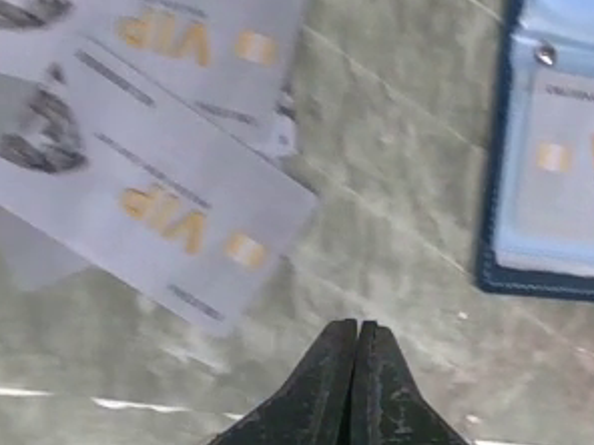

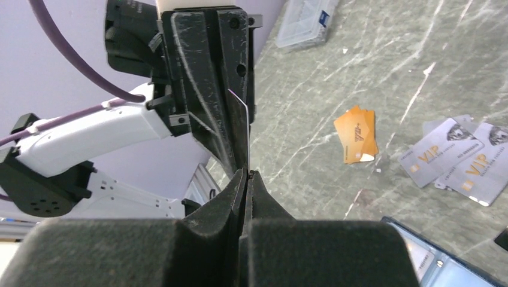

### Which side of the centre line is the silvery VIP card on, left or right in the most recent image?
Right

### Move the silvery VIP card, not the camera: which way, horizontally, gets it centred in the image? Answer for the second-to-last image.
Right

